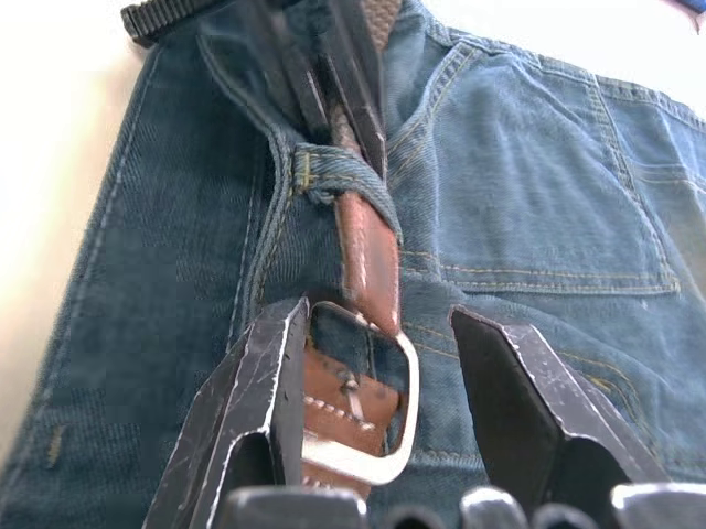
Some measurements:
Which is closest to the camera between the buckle and point (555, 284)? -> Of the two, the buckle and point (555, 284), the one nearest the camera is the buckle.
Estimate the distance between the camera and point (52, 310). -> Point (52, 310) is at a depth of 107mm.
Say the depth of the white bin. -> This image doesn't seem to have a white bin in it.
